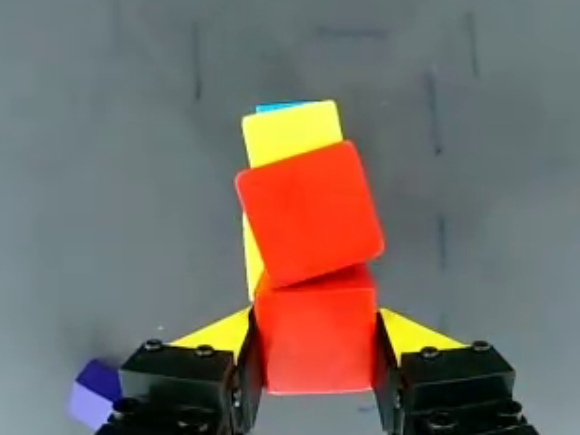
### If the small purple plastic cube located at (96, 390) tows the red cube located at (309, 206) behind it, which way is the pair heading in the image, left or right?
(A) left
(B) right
(A) left

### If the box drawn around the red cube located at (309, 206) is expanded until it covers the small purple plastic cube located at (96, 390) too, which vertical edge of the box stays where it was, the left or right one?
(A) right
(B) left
(A) right

